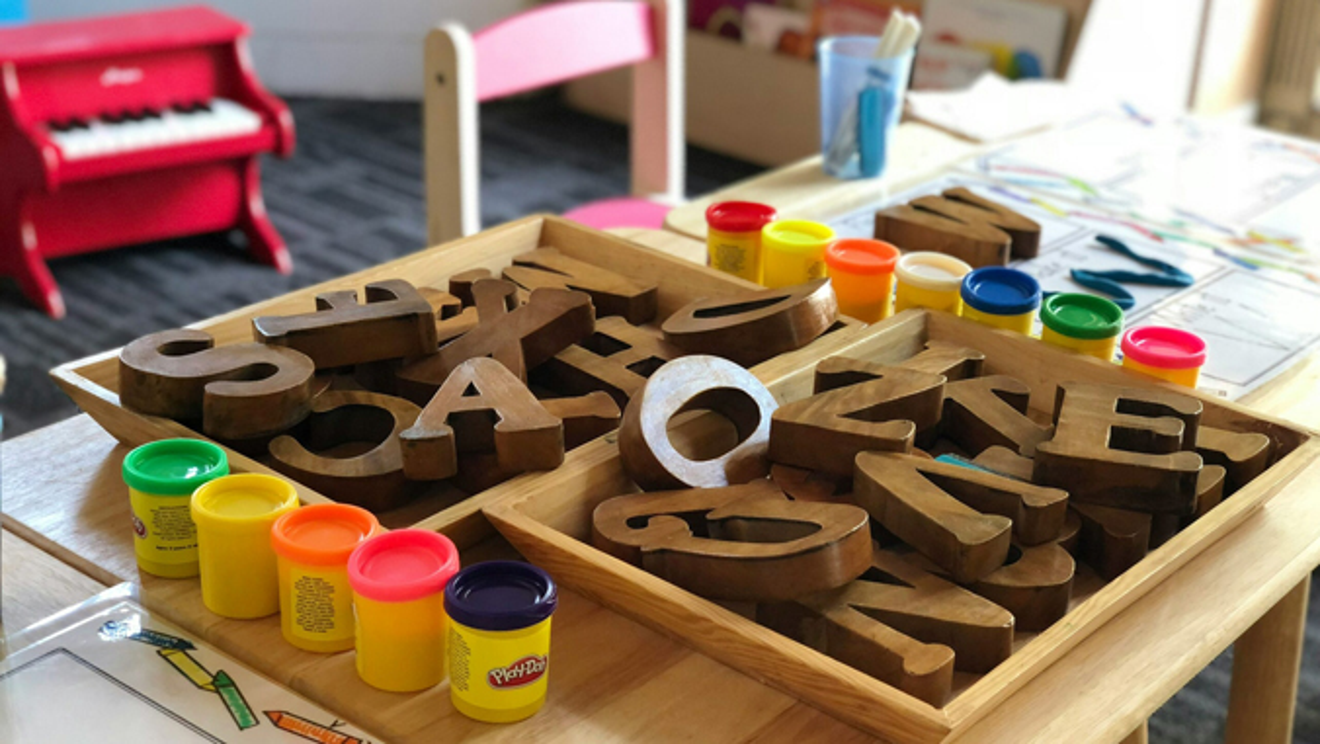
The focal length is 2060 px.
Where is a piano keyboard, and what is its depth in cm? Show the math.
Location: (153, 129)
Opposite edges: (51, 139), (258, 116)
Apparent span = sqrt((258 - 51)^2 + (139 - 116)^2) = 208 px
Physical span ≈ 25.3 cm
Depth = focal length * physical span / apparent span = 2060 * 25.3 / 208 = 250.6 cm
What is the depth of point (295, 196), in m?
2.993
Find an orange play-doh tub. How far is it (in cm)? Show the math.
Location: (319, 573)
Opposite edges: (311, 649), (325, 504)
Apparent span = sqrt((325 - 311)^2 + (649 - 504)^2) = 146 px
Physical span ≈ 7.1 cm
Depth = focal length * physical span / apparent span = 2060 * 7.1 / 146 = 100.2 cm
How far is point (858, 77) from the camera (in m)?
1.615
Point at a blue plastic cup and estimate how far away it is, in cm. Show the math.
Location: (858, 104)
Opposite edges: (852, 176), (864, 38)
Apparent span = sqrt((864 - 852)^2 + (176 - 38)^2) = 139 px
Physical span ≈ 11.0 cm
Depth = focal length * physical span / apparent span = 2060 * 11.0 / 139 = 163.0 cm
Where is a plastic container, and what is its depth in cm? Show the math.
Location: (500, 639)
Opposite edges: (495, 721), (504, 561)
Apparent span = sqrt((504 - 495)^2 + (721 - 561)^2) = 160 px
Physical span ≈ 7.5 cm
Depth = focal length * physical span / apparent span = 2060 * 7.5 / 160 = 96.6 cm
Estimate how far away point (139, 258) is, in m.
2.713
